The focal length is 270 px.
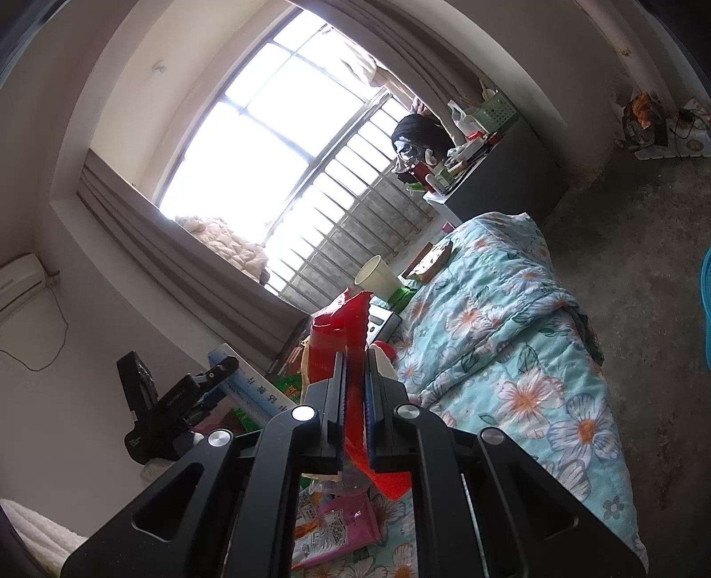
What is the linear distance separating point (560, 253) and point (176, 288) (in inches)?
79.17

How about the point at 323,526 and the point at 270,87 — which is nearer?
the point at 323,526

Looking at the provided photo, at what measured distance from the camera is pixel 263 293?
5.134ft

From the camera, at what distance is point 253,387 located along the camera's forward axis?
288 mm

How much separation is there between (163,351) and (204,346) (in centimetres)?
26.4

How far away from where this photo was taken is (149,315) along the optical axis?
125.0 centimetres

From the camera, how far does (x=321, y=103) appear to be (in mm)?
2119

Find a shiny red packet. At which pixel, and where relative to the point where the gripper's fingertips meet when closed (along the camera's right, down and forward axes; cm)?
[342,337], offset (-0.6, -1.5, 0.5)

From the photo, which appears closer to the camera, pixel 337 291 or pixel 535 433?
pixel 535 433

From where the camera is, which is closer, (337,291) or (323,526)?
(323,526)

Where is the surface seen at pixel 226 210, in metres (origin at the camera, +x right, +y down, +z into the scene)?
(-1.307, -0.857, 2.521)

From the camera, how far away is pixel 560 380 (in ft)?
0.57

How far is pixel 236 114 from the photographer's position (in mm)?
2157

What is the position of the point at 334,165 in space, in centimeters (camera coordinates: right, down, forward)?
(-16.1, -113.6, 223.6)

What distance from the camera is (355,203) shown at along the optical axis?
7.821ft

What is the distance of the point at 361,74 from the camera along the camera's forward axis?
1.63 metres

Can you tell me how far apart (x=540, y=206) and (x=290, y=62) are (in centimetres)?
254.9

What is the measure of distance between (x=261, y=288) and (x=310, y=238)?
1122 mm
